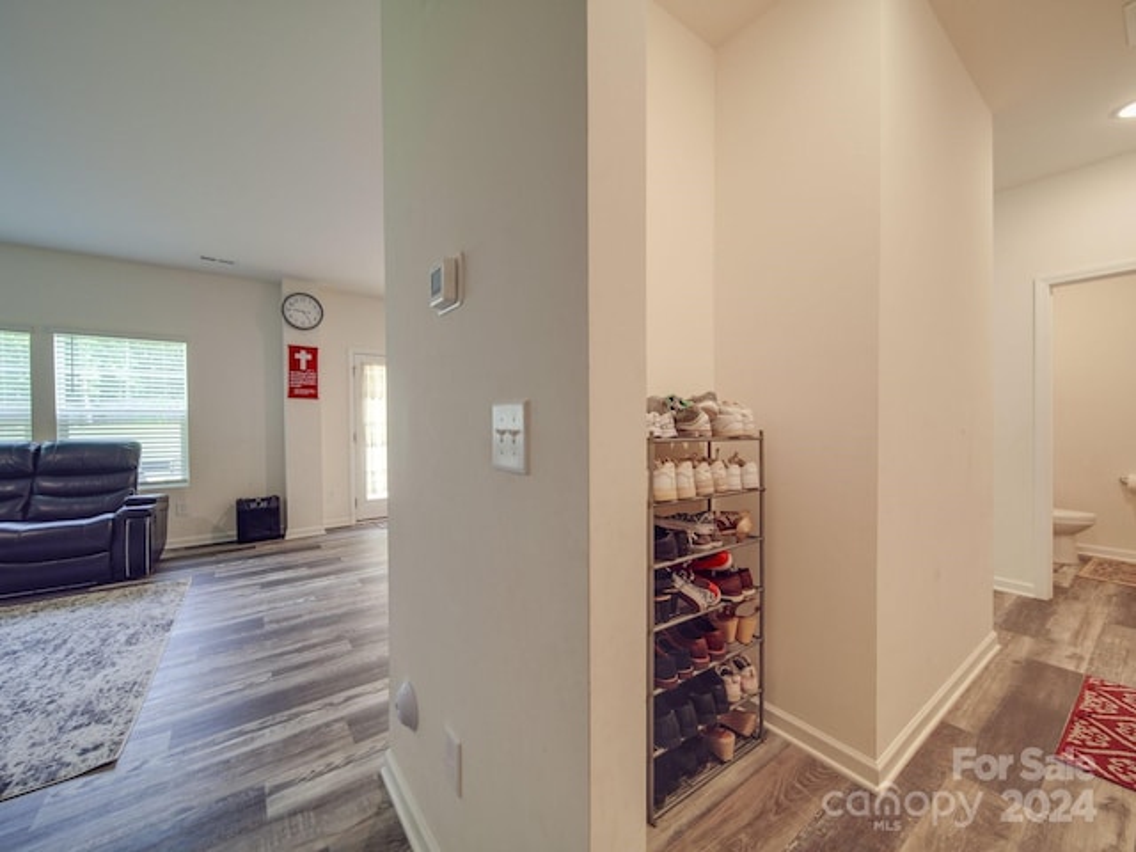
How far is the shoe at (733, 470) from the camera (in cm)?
155.6
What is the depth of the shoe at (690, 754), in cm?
149.1
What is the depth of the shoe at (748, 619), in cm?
161.3
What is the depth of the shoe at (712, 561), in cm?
156.8
